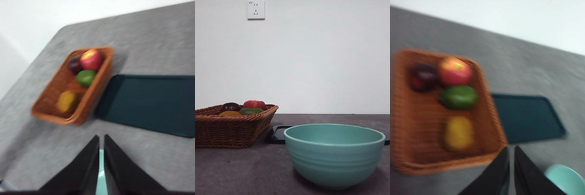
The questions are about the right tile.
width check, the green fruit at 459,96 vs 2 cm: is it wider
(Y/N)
Y
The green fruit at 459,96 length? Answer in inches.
3.2 in
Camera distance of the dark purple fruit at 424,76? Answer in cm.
41.3 cm
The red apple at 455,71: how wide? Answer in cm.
7.5 cm
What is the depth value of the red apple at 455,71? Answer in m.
0.445 m
